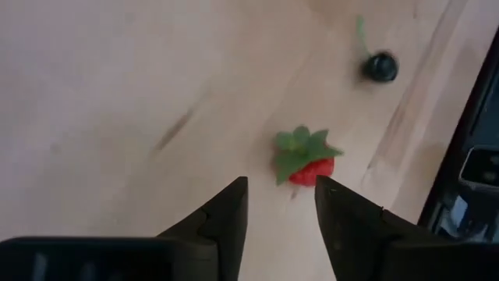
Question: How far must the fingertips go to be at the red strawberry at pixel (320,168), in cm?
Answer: 5.0

